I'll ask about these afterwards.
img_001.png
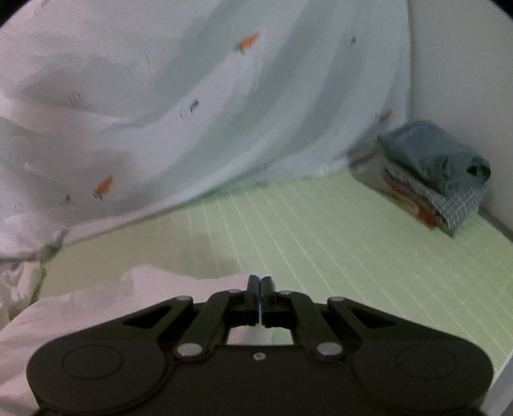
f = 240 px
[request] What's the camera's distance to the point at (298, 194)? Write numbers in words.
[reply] Sixty centimetres.
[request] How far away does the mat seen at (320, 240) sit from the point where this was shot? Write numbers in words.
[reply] Forty-five centimetres.
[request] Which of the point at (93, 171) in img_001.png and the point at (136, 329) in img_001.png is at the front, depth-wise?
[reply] The point at (136, 329) in img_001.png.
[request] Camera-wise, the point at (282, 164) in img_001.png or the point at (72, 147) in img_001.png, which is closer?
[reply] The point at (72, 147) in img_001.png.
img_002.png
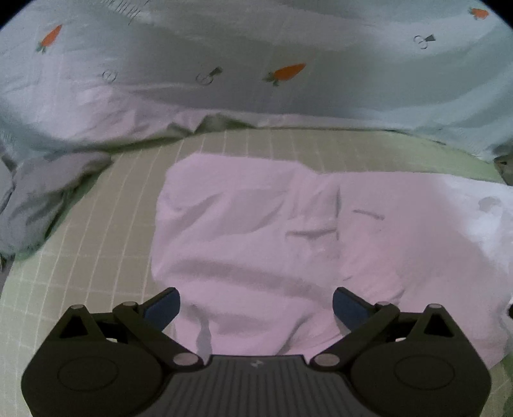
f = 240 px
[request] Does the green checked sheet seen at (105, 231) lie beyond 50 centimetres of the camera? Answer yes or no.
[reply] No.
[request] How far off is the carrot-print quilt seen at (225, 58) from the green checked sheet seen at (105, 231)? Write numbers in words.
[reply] Thirty-one centimetres.
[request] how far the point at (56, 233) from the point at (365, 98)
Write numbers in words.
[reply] Fifty-seven centimetres.
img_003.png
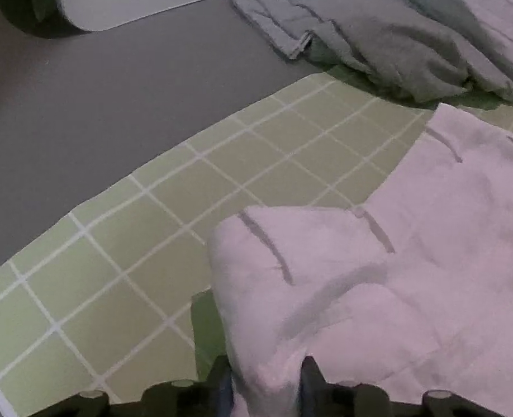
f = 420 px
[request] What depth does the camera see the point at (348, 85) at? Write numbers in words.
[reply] Thirty-seven centimetres.
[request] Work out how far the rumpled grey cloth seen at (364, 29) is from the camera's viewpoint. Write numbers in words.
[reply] Thirty-five centimetres.
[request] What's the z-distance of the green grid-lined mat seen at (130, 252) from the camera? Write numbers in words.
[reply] Twenty-three centimetres.
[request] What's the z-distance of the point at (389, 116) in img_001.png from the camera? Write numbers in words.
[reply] Sixty-four centimetres.
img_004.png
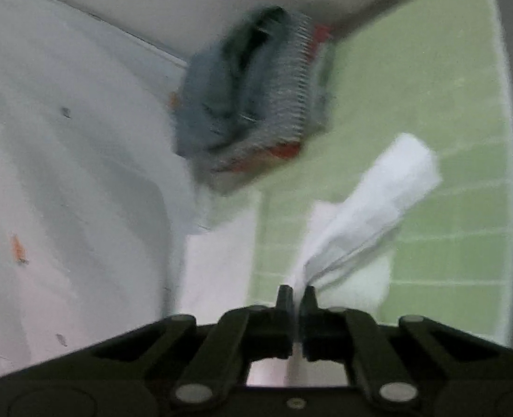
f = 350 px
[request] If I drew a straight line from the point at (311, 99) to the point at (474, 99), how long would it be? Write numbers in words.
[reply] Thirty centimetres.
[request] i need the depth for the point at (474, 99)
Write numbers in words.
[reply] Twenty-six centimetres.
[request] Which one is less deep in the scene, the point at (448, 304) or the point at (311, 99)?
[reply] The point at (448, 304).
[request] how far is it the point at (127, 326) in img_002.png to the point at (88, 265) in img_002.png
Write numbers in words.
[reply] Twenty-three centimetres.
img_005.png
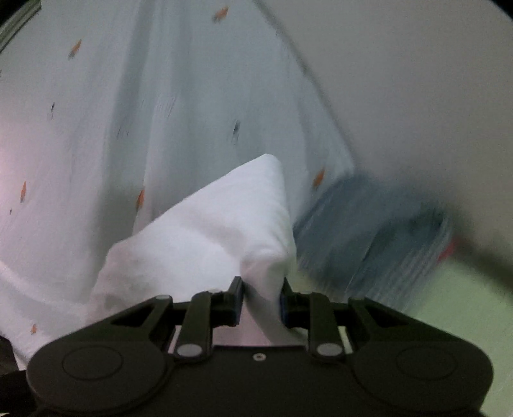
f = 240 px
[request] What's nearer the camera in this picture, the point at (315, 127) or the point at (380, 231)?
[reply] The point at (380, 231).
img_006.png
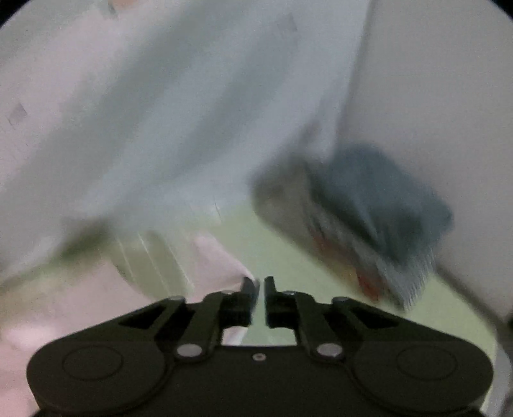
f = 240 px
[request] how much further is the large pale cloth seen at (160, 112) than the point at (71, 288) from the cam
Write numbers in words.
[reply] Seven centimetres.
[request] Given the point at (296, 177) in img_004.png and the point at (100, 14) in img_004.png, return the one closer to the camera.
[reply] The point at (296, 177) in img_004.png.
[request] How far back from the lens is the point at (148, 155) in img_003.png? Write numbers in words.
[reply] Twenty-eight centimetres.
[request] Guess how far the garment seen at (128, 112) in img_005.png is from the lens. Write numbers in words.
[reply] Forty-nine centimetres.
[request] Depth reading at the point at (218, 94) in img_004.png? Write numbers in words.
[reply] Fifty-one centimetres.
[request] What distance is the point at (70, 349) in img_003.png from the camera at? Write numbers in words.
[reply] Nineteen centimetres.
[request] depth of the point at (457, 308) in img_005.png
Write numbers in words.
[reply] Twenty-eight centimetres.
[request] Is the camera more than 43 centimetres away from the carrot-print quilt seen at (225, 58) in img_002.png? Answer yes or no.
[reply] No.
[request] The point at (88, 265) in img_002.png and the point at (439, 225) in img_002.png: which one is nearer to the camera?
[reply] The point at (88, 265) in img_002.png.
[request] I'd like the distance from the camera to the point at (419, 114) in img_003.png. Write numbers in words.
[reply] Thirty-six centimetres.
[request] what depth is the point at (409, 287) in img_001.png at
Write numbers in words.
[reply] Thirty-three centimetres.
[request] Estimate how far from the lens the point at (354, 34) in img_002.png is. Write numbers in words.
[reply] Twenty-six centimetres.
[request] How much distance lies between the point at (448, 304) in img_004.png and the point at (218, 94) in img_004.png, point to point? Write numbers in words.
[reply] Forty-three centimetres.
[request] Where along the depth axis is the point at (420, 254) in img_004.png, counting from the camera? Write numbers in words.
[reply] Twenty-six centimetres.
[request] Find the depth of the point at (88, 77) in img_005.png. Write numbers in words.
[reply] Forty-three centimetres.
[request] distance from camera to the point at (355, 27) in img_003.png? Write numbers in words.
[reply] Thirty-six centimetres.
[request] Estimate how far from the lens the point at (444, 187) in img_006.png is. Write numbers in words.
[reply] Forty-five centimetres.
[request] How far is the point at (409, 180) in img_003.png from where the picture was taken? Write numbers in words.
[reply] Twenty-eight centimetres.
